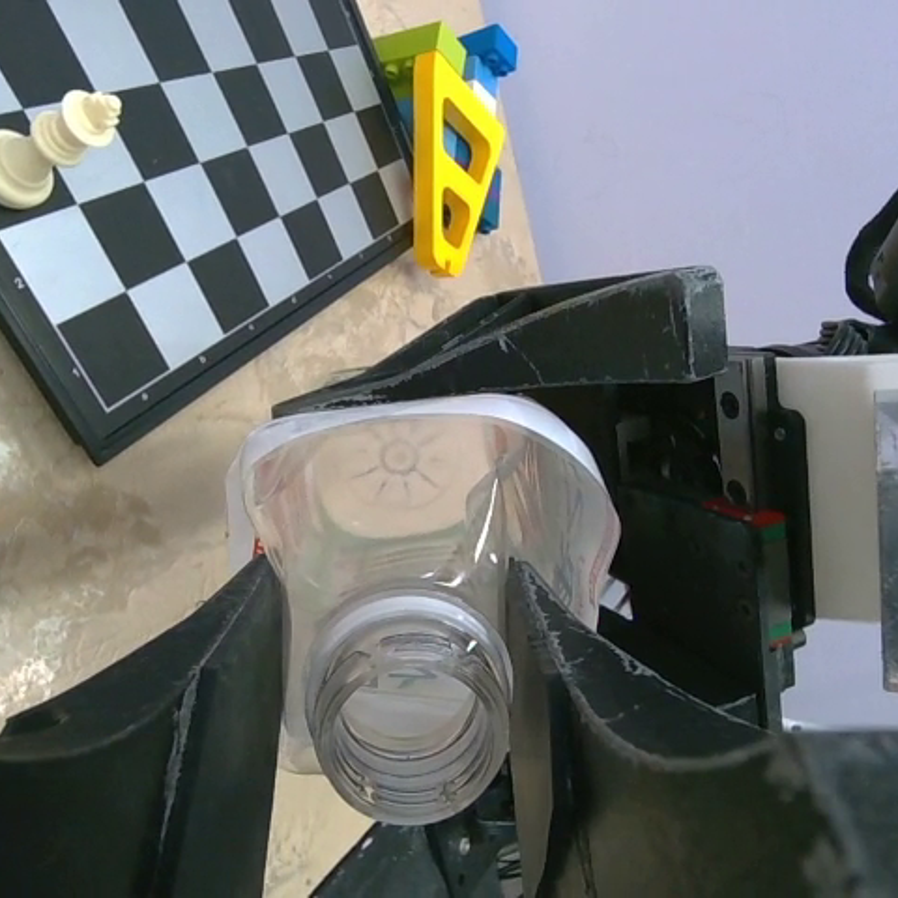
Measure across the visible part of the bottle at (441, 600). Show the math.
Real size ≈ 8.1 cm
Edges: (403, 402), (479, 793)
Size in the image = √((479 − 403)² + (793 − 402)²) = 398 px
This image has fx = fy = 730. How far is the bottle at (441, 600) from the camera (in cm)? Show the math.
Depth = focal length × real size ÷ size in the image = 730 × 8.1 ÷ 398 = 14.9 cm
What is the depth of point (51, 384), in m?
0.258
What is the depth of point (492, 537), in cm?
15.8
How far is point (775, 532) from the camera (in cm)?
15.4
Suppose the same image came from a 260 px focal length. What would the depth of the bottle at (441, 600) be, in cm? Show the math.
Depth = focal length × real size ÷ size in the image = 260 × 8.1 ÷ 398 = 5.3 cm
